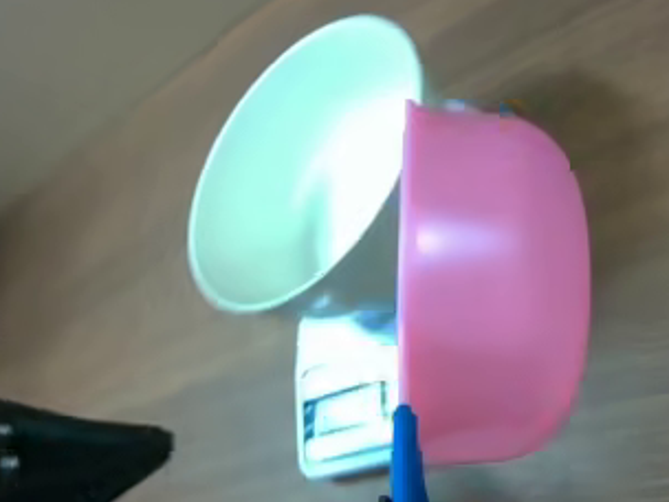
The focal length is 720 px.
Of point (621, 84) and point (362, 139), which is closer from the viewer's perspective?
point (621, 84)

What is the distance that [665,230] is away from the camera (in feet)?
1.046

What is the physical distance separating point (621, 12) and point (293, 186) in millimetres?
216

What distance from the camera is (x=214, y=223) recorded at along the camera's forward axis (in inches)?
16.65

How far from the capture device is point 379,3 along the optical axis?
22.47 inches

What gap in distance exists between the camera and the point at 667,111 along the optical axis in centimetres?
34.3

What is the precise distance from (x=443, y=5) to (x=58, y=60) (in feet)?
1.530

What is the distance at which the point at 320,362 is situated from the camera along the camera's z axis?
419 millimetres

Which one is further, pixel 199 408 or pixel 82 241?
pixel 82 241

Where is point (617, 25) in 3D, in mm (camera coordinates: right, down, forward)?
(159, -127, 389)

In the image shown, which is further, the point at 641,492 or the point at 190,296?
the point at 190,296

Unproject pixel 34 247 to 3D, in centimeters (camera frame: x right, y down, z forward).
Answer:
(-35.2, -0.2, 89.5)

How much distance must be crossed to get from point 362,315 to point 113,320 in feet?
1.219

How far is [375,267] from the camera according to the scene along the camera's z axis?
0.328 metres

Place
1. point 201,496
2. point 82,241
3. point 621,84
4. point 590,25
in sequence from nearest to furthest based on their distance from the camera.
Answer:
point 621,84
point 590,25
point 201,496
point 82,241

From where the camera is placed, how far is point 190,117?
0.731m

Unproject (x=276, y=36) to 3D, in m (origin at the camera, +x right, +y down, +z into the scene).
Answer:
(-0.050, -0.196, 0.673)

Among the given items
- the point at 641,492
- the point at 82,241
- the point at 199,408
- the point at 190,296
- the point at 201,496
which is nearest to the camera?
the point at 641,492

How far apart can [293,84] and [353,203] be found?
0.253 ft

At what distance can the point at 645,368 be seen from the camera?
0.300m

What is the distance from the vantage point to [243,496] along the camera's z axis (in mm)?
457

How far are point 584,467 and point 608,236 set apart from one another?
0.113 meters

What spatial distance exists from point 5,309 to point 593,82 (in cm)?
74.3
